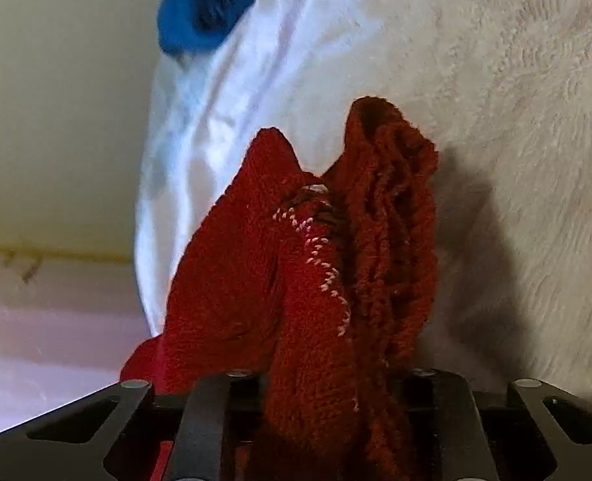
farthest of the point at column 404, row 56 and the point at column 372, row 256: The point at column 404, row 56.
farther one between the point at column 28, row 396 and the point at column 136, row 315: The point at column 136, row 315.
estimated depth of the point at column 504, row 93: 18.7 cm.
